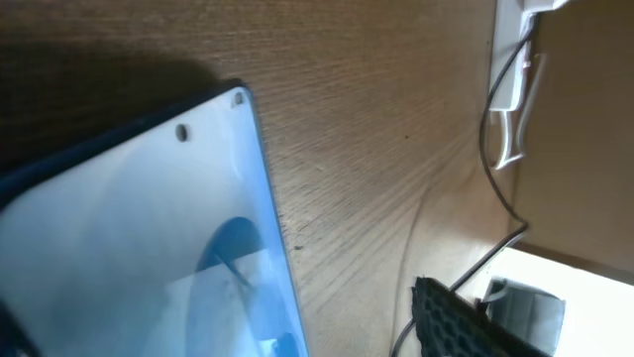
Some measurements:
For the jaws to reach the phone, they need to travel 3.8 cm left, 2.1 cm up and 1.5 cm back.
